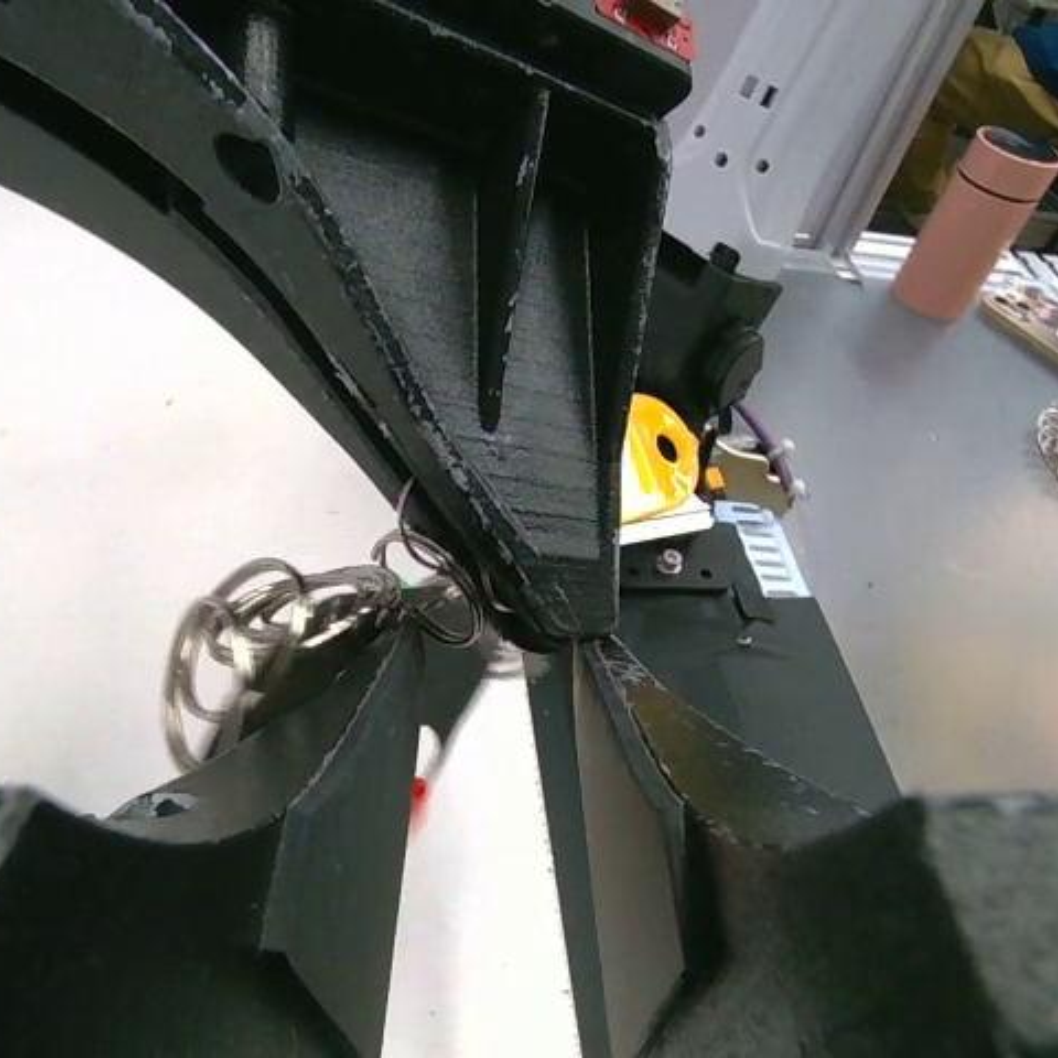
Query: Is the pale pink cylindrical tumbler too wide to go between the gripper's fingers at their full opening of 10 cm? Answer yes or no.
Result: No.
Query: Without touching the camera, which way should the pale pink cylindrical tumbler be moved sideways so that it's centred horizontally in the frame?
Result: left
